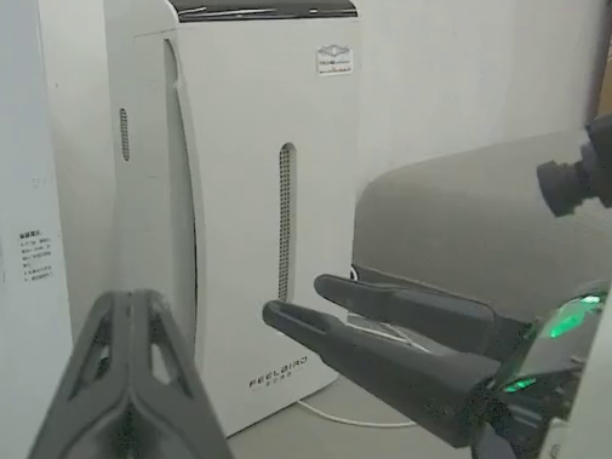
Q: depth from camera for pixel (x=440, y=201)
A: It's roughly 56.9 in from the lens.
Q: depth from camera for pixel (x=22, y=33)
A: It's roughly 17.4 in from the lens.
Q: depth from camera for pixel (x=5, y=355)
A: It's roughly 18.9 in from the lens.
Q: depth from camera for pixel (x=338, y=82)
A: It's roughly 38.5 in from the lens.
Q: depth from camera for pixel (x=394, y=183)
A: It's roughly 60.5 in from the lens.
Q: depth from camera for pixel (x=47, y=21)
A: It's roughly 37.0 in from the lens.
